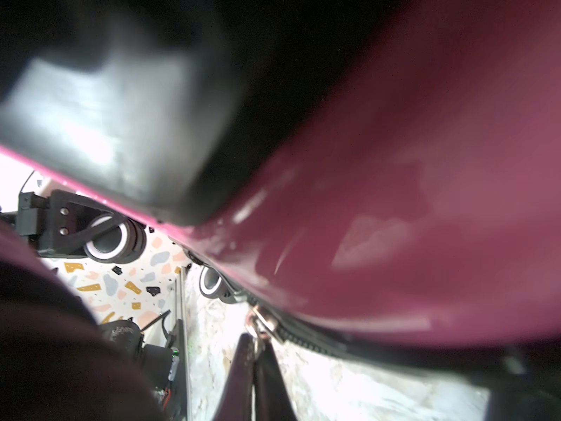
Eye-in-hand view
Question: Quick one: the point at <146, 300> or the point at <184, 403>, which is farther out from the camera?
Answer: point at <146, 300>

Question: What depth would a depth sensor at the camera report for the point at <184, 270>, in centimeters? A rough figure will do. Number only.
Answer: 68

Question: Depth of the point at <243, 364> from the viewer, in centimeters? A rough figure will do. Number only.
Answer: 7

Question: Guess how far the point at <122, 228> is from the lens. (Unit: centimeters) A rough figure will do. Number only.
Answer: 25

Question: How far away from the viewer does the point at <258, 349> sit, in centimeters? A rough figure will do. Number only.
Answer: 8

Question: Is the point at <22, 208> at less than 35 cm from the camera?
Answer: yep

